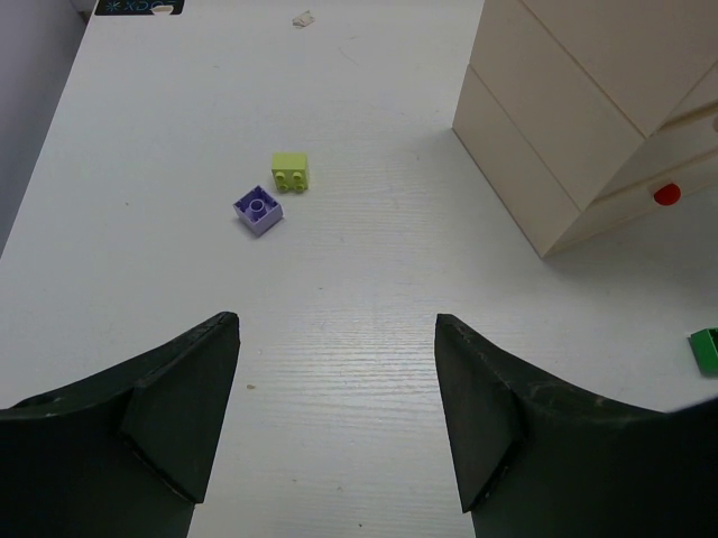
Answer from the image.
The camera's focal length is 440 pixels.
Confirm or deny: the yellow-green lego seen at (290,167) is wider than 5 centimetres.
no

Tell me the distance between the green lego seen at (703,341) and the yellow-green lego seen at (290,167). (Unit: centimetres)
My estimate is 38 centimetres.

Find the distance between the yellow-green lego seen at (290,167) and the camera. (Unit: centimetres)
It's roughly 41 centimetres from the lens.

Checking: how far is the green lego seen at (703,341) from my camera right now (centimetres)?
I'd estimate 35 centimetres.

